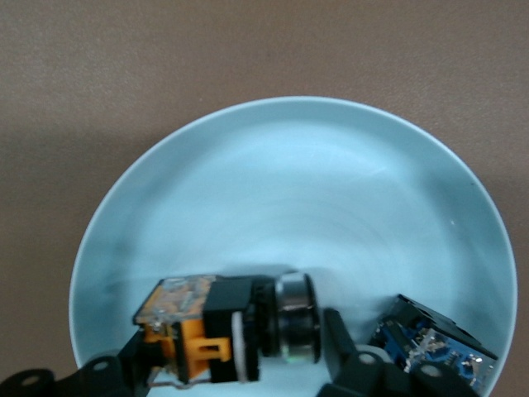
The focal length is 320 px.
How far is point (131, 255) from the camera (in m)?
0.140
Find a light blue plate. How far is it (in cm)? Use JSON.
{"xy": [329, 188], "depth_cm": 14.0}
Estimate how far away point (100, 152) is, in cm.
13.7
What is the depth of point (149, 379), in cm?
12.5
